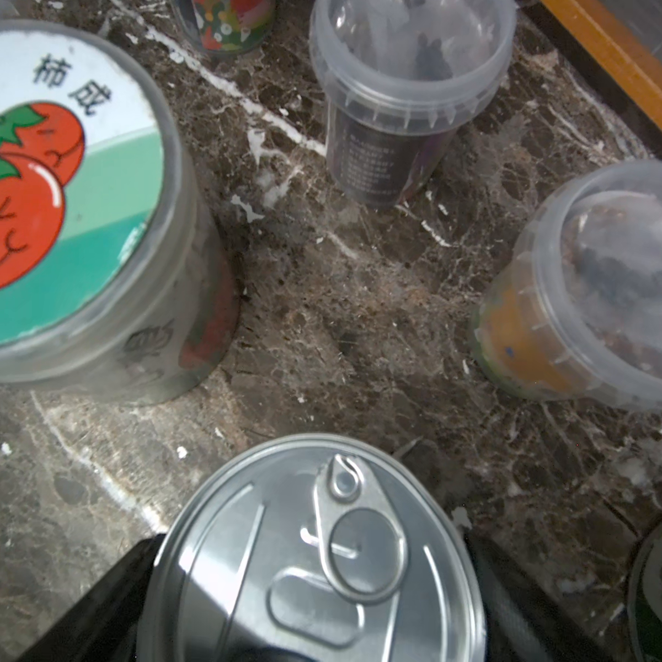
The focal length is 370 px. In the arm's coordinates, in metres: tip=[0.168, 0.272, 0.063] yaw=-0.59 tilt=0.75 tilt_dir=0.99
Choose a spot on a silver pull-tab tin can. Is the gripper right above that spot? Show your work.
Silver pull-tab tin can: pixel (312, 550)
Spot straight below the gripper: (312, 552)
Error right in the image ≈ -0.001 m
Error up in the image ≈ 0.004 m
Image right, in the arm's axes = (cos(yaw), sin(yaw)) = (cos(-0.59), sin(-0.59)) = (0.831, -0.556)
Image up, in the arm's axes = (-sin(yaw), cos(yaw)) = (0.556, 0.831)
Move = error right × image right + error up × image up = -0.001 × (0.831, -0.556) + 0.004 × (0.556, 0.831) = (0.001, 0.004) m
Target = tip + move = (0.168, 0.272) + (0.001, 0.004) = (0.169, 0.276) m
Distance to move = √(0.001² + 0.004²) = 0.004 m
Lined up (within 0.02 m)? 0.004 < 0.02, so yes
